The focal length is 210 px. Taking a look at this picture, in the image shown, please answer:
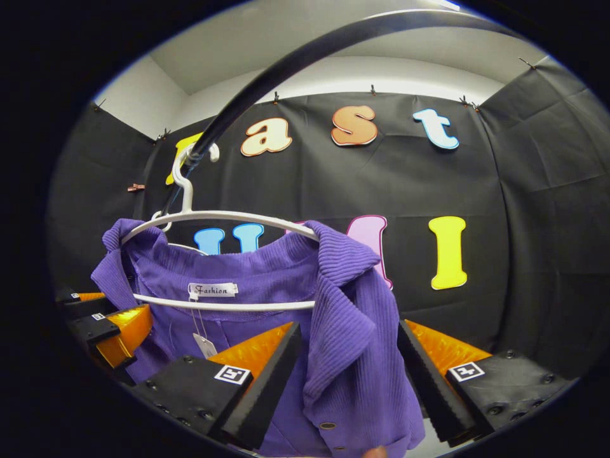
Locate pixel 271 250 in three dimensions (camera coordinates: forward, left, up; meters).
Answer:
(0.199, 0.034, -0.024)

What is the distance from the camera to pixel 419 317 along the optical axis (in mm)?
571

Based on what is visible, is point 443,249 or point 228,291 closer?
point 228,291

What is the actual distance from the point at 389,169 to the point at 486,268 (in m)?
0.602

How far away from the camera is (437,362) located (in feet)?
0.211

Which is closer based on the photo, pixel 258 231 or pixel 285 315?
pixel 285 315

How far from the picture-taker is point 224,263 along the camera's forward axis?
0.199 metres

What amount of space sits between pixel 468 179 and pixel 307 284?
840 mm

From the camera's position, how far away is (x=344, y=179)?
71.1cm

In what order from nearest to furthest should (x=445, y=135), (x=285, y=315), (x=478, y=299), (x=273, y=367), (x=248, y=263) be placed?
1. (x=273, y=367)
2. (x=285, y=315)
3. (x=248, y=263)
4. (x=478, y=299)
5. (x=445, y=135)

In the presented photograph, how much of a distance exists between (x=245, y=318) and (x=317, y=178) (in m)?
0.644

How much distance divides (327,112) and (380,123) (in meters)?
0.248

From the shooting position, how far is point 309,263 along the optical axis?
182 mm

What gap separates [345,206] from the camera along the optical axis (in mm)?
693

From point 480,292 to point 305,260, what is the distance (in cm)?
79.4

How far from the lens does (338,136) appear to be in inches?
29.36

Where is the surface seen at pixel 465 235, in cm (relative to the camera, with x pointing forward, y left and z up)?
(58.4, -59.4, -2.2)

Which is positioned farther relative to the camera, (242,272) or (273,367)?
(242,272)

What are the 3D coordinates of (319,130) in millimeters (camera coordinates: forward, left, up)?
(770, -44, 473)

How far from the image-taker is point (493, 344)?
452 mm

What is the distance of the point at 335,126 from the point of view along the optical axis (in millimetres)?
759

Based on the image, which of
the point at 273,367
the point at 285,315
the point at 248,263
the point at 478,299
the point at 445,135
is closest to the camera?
the point at 273,367

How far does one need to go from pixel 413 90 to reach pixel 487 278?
118.1 cm
